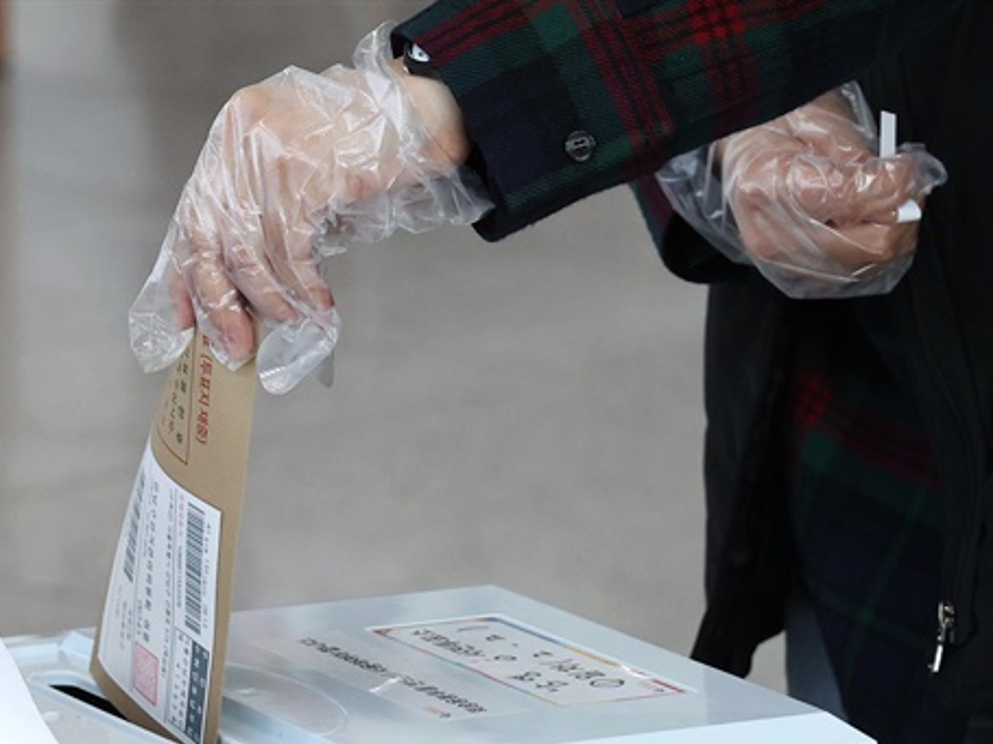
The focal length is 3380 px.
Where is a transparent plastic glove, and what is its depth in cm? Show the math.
Location: (295, 212)
Opposite edges: (151, 369), (422, 81)
Size in the image = sqrt((422 - 151)^2 + (369 - 81)^2) = 395 px
Real size: about 16.6 cm
Distance from the camera = focal length * real size / size in the image = 3380 * 16.6 / 395 = 142.0 cm
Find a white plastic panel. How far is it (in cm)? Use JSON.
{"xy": [513, 718], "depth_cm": 139.7}
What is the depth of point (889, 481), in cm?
178.3
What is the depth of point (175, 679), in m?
1.421
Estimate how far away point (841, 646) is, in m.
1.829
